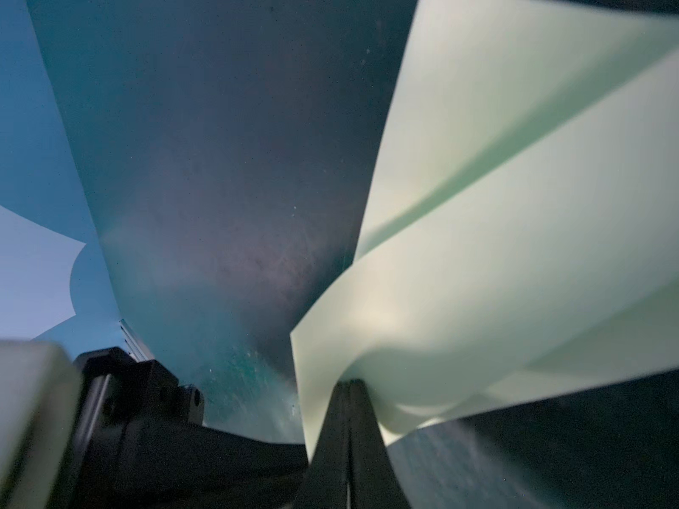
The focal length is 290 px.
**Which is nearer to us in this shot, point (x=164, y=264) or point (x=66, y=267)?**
Going with point (x=164, y=264).

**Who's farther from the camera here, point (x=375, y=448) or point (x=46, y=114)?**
Point (x=46, y=114) is the farther one.

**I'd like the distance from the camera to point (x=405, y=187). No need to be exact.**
Depth: 8 cm.

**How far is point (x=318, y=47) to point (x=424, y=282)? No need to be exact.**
About 8 cm.

